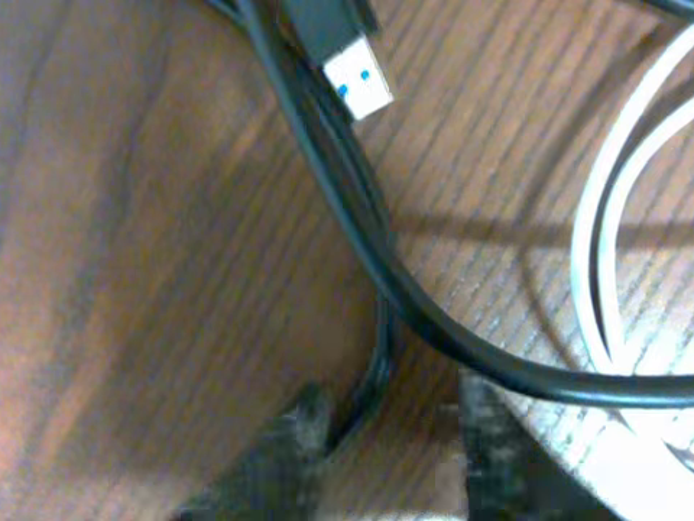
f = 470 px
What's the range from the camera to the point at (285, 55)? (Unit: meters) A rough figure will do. 0.09 meters
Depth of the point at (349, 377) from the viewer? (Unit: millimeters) 99 millimeters
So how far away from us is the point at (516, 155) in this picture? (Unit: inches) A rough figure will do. 4 inches
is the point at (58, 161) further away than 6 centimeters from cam yes
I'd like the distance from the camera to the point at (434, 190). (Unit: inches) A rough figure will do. 4 inches
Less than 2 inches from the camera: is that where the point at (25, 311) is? no
